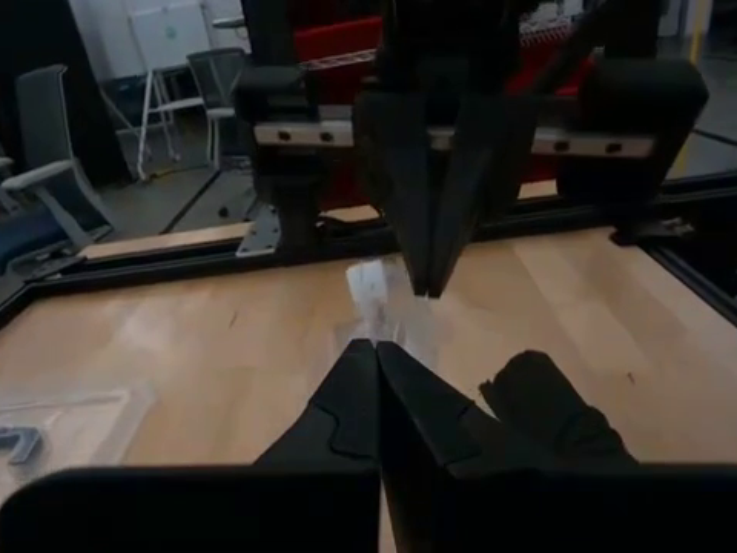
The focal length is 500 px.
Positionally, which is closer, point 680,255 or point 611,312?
point 611,312

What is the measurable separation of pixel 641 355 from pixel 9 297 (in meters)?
0.70

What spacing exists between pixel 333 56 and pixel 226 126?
4.674 feet

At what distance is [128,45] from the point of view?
4.28 metres

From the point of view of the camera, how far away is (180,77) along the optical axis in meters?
4.60

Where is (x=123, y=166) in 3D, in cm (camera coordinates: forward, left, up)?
(435.7, 221.7, 99.5)

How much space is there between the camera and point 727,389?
0.34 meters

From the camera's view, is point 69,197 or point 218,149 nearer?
point 69,197

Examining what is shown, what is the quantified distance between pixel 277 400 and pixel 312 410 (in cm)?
33.0

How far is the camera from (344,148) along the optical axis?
23.1 centimetres

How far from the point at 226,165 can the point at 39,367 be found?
2814mm

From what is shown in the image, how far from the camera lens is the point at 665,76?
195mm

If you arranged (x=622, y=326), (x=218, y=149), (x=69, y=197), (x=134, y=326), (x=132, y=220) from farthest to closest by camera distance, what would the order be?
(x=132, y=220) → (x=218, y=149) → (x=69, y=197) → (x=134, y=326) → (x=622, y=326)

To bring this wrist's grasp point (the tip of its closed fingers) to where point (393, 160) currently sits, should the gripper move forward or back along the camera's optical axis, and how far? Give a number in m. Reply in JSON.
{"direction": "forward", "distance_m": 0.086}

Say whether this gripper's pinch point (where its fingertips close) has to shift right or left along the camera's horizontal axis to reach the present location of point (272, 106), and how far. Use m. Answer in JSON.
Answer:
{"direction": "left", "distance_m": 0.045}

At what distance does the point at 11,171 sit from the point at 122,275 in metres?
2.08

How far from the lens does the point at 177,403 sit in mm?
398

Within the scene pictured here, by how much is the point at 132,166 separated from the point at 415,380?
5.15 meters

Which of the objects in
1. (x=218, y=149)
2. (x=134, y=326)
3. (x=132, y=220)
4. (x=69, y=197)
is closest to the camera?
(x=134, y=326)

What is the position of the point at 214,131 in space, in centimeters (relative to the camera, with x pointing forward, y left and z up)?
(304.4, 96.3, 90.4)

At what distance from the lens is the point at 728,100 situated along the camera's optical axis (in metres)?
3.97

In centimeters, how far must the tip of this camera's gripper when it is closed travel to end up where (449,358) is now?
30.5

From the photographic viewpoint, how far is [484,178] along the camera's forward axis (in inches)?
7.55

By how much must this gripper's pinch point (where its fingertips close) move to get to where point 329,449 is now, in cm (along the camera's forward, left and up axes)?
(-4.8, 0.8, -0.1)

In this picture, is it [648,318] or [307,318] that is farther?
[307,318]

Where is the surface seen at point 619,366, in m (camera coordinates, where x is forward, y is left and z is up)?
(0.370, -0.181, -0.065)

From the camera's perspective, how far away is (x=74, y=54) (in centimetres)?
389.1
